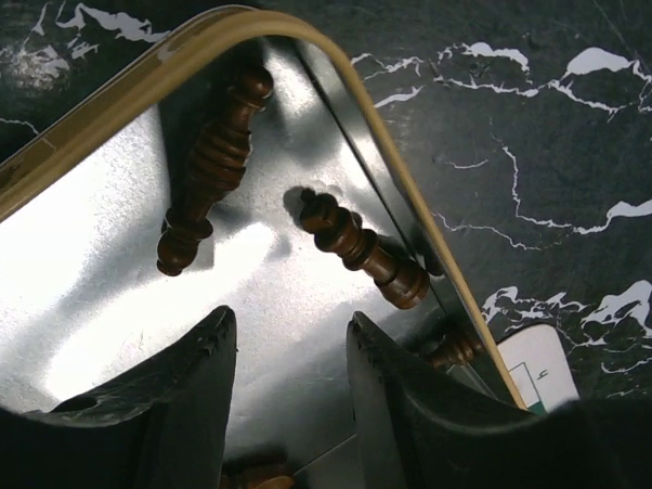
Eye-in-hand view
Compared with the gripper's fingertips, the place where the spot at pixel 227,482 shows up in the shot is lower.
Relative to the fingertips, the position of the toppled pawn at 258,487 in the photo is lower.
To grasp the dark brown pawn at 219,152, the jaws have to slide left.
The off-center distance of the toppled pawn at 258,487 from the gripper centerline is 1.5 cm left.
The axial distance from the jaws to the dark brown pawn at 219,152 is 2.5 cm.
